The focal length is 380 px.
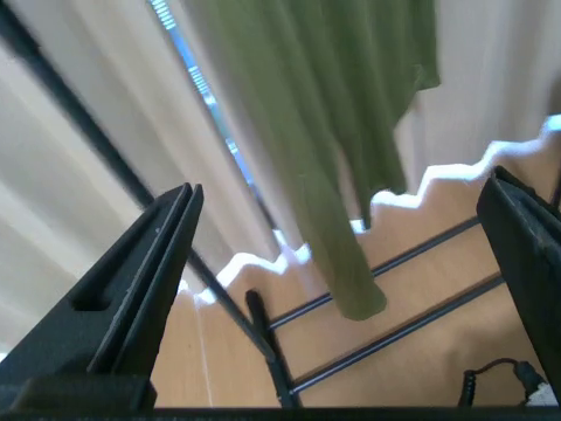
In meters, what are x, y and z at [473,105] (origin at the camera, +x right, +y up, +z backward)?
(0.440, 0.238, -0.830)

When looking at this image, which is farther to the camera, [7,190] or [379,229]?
[379,229]

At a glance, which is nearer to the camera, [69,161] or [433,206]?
[69,161]

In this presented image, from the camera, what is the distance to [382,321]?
2.743 feet

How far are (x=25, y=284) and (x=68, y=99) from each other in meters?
0.616

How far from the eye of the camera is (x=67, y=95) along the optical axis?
38.3 cm

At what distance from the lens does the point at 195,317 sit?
996 millimetres

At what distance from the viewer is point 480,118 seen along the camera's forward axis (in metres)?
0.860

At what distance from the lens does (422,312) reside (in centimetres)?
81.8

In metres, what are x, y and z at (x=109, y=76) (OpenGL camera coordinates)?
(-0.257, 0.203, -0.597)

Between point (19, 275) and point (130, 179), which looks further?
point (19, 275)

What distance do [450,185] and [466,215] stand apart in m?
0.101

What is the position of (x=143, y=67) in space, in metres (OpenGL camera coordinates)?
(-0.209, 0.221, -0.603)

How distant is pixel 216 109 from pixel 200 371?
0.600m

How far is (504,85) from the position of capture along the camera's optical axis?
821 mm

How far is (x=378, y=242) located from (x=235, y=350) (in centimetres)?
43.5

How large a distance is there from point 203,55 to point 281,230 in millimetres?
454

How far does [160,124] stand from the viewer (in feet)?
2.184

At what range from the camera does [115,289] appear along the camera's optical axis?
0.129 metres

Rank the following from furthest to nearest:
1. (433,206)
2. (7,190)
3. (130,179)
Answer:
(433,206), (7,190), (130,179)

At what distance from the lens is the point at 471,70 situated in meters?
0.768

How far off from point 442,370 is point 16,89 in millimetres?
874

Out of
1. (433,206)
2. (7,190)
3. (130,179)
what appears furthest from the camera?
(433,206)
